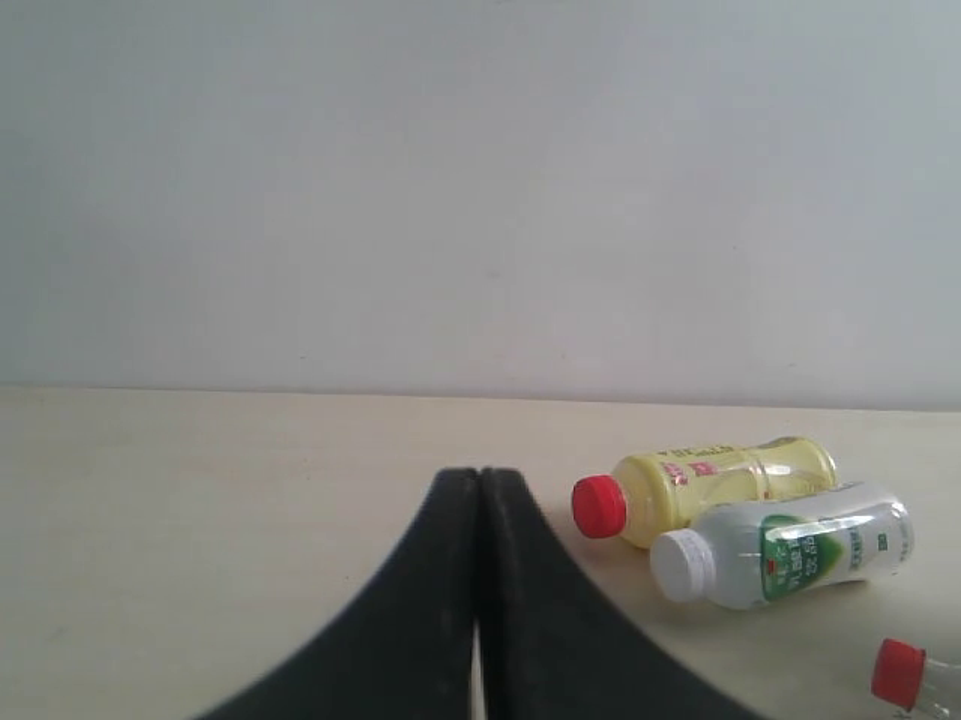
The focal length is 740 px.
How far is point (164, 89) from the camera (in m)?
0.596
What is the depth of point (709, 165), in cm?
68.9
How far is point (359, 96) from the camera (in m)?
0.619
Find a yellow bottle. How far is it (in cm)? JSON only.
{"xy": [652, 495], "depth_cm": 48.9}
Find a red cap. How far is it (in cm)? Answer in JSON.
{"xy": [598, 503], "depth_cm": 49.1}
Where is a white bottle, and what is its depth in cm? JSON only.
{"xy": [745, 555], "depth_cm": 43.6}
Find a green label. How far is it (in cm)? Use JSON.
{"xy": [799, 554], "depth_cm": 44.6}
